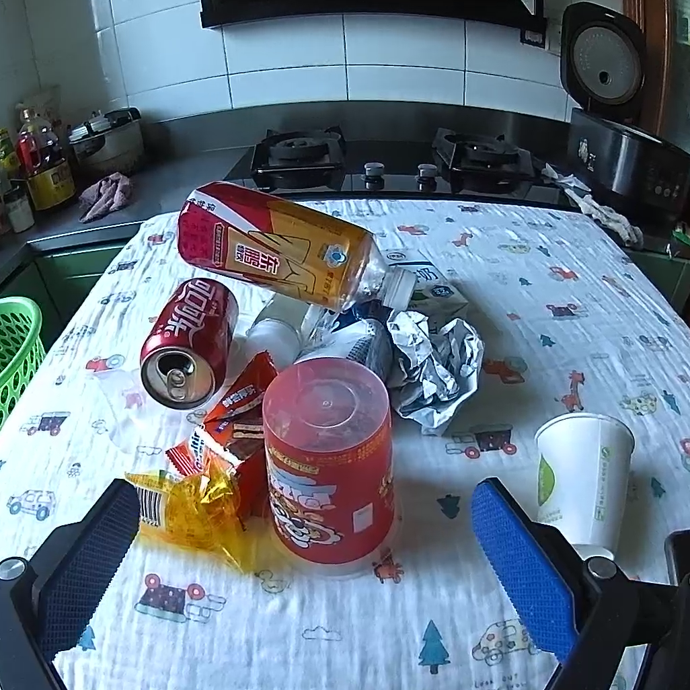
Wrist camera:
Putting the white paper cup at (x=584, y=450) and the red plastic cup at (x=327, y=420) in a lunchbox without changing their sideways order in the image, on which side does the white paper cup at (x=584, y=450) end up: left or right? right
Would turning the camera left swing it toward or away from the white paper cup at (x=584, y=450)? away from
